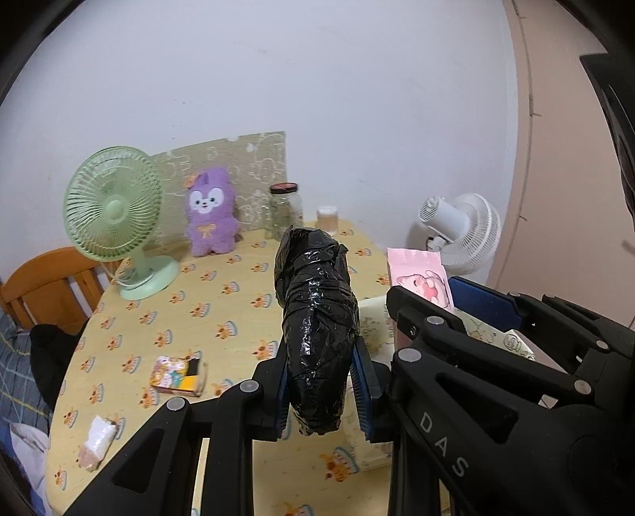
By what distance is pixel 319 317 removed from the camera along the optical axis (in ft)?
0.30

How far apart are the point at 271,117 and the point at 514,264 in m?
1.22

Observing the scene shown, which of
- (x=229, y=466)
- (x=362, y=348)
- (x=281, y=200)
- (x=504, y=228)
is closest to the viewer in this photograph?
(x=229, y=466)

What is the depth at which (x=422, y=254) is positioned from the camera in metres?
0.15

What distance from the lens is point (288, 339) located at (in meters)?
0.09

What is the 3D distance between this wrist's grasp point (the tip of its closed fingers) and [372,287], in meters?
0.33

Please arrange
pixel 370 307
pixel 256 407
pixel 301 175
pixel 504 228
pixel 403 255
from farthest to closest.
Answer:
pixel 504 228 > pixel 301 175 > pixel 370 307 > pixel 403 255 > pixel 256 407

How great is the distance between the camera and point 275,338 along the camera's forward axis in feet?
1.15

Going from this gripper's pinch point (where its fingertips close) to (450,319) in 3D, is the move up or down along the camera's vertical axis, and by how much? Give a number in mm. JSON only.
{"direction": "up", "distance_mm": 18}

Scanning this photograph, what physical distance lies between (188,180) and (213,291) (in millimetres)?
328

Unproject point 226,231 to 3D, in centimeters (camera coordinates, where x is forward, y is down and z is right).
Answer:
(56.3, -11.2, -23.0)

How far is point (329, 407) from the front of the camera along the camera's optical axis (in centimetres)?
8.8

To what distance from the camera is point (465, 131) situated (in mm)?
686

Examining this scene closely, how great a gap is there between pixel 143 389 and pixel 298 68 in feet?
2.55

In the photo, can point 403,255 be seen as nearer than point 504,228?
Yes

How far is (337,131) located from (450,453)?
73.0cm

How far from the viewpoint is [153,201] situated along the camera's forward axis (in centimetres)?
37.1

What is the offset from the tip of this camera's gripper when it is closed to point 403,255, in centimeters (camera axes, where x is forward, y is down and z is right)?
(2.3, -4.9, 5.4)

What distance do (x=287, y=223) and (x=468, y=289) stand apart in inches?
20.60

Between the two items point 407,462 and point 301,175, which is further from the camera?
point 301,175

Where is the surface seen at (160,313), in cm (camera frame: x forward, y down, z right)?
(39.5, 7.0, -30.6)

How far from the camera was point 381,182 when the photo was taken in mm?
731

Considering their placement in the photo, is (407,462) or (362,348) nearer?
(407,462)

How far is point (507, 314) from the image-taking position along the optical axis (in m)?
0.10

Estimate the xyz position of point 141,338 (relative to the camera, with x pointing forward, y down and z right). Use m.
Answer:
(0.337, 0.108, -0.317)

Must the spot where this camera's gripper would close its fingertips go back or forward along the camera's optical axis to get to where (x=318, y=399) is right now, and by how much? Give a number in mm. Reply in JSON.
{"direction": "back", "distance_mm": 46}

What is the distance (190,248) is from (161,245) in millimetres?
119
